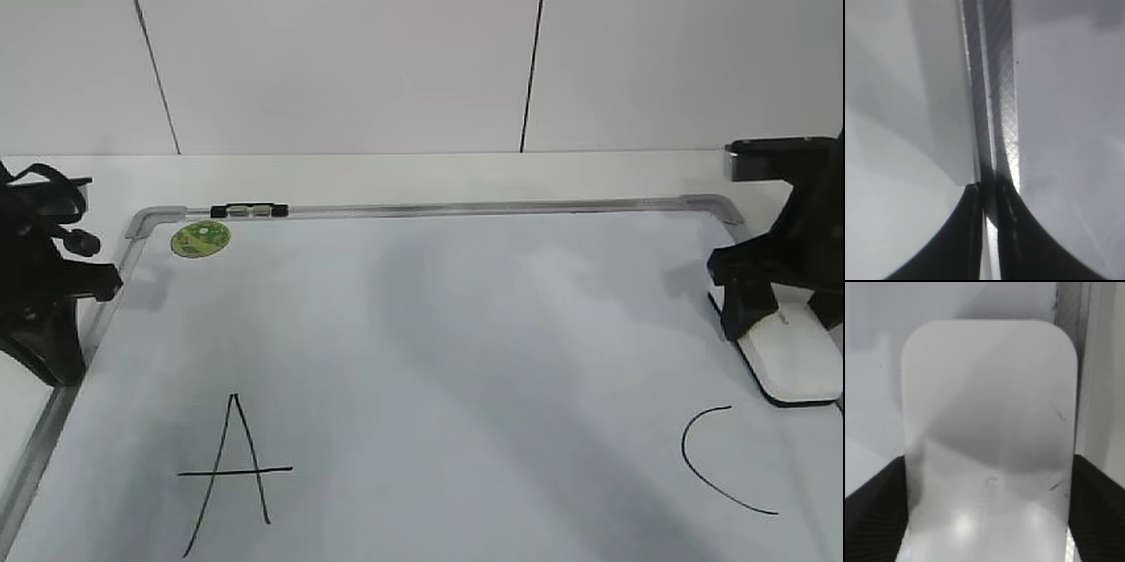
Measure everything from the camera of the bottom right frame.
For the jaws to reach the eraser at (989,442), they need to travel 0.1 cm to the right, 2.2 cm up and 1.1 cm back.
